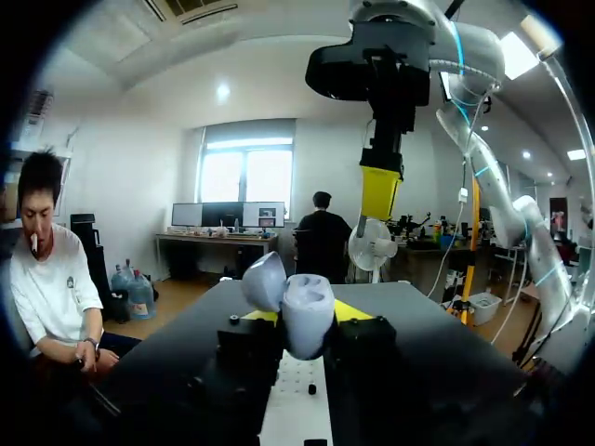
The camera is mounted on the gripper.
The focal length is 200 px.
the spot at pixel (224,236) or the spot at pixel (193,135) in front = The spot at pixel (224,236).
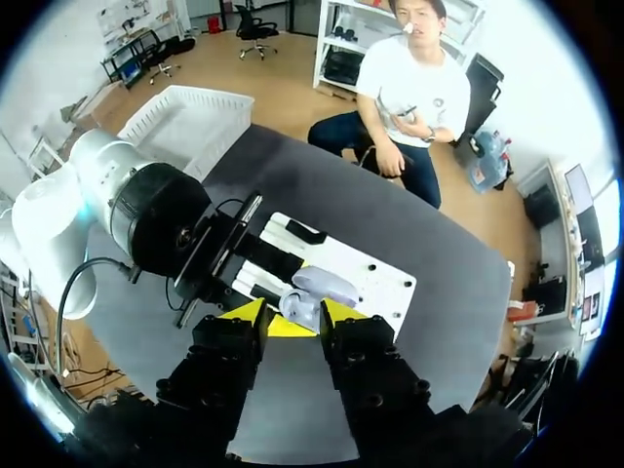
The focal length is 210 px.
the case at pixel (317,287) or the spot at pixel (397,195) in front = The case at pixel (317,287).
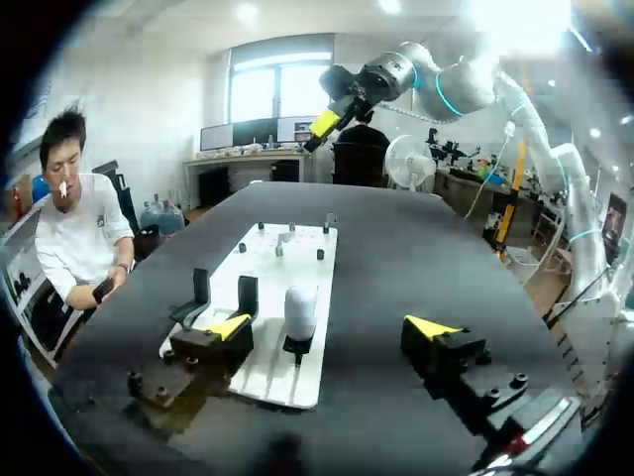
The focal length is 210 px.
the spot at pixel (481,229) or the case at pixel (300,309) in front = The case at pixel (300,309).
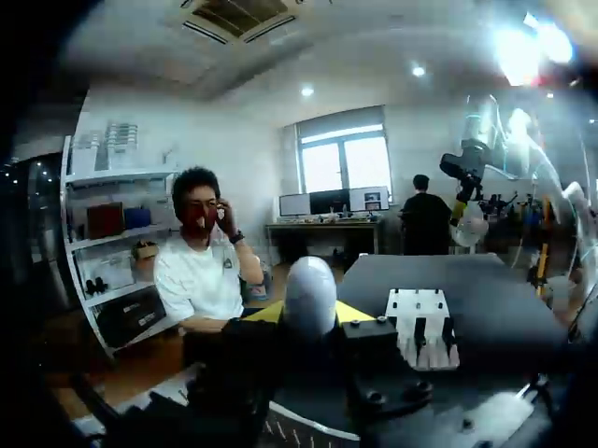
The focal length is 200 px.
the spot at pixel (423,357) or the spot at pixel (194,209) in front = The spot at pixel (423,357).
